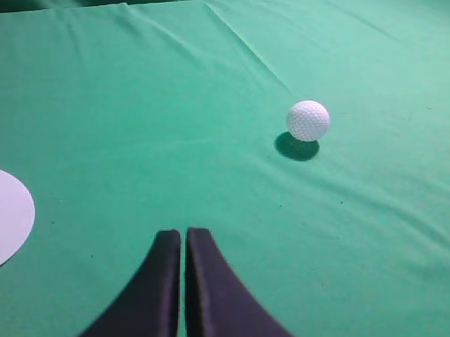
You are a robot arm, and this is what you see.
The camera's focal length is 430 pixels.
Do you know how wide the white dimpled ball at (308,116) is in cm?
3.8 centimetres

